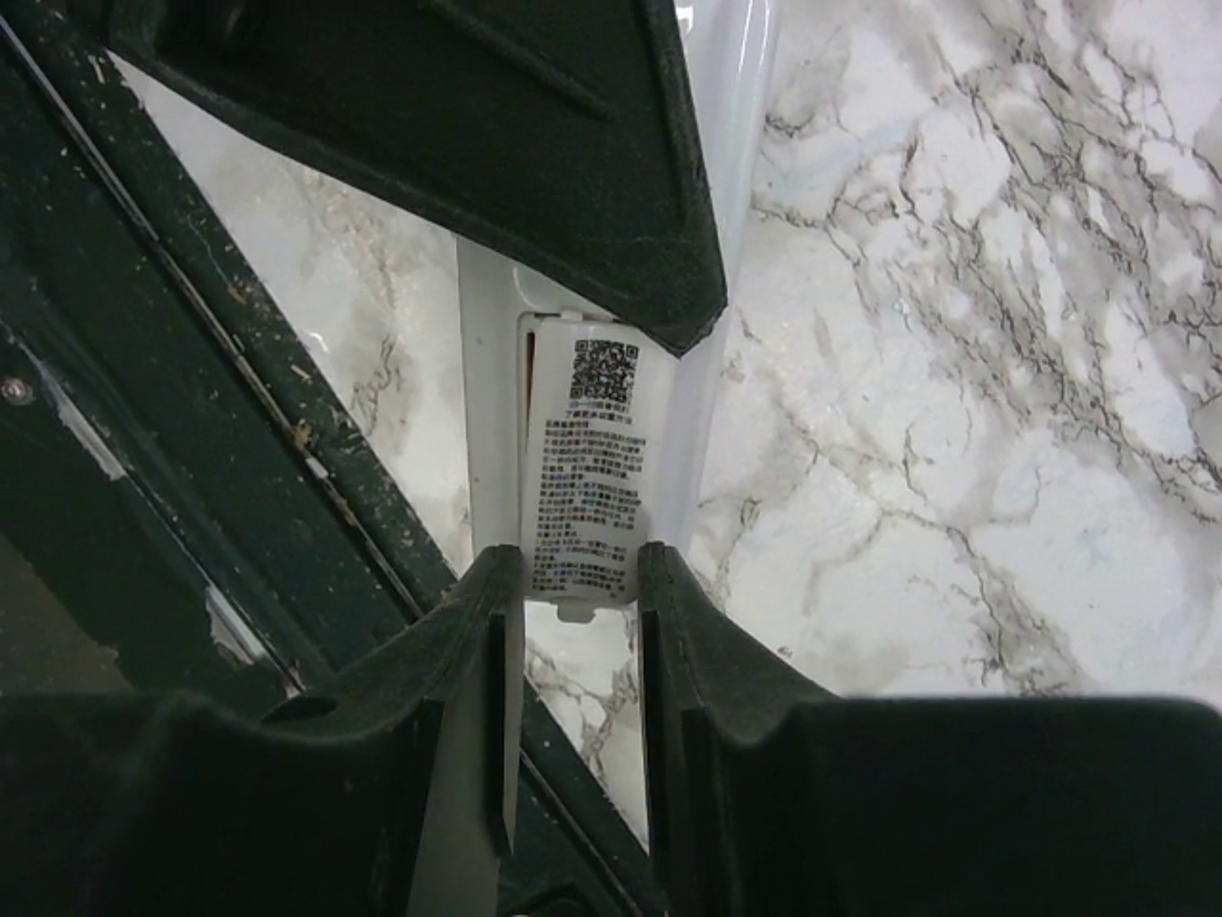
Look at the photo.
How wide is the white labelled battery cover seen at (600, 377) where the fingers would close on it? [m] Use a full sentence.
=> The width of the white labelled battery cover seen at (600, 377) is 0.024m.
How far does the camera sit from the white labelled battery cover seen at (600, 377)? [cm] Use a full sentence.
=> The distance between the lens and the white labelled battery cover seen at (600, 377) is 13.4cm.
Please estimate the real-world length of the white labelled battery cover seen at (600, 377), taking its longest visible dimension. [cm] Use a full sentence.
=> The physical length of the white labelled battery cover seen at (600, 377) comes to roughly 5.3cm.
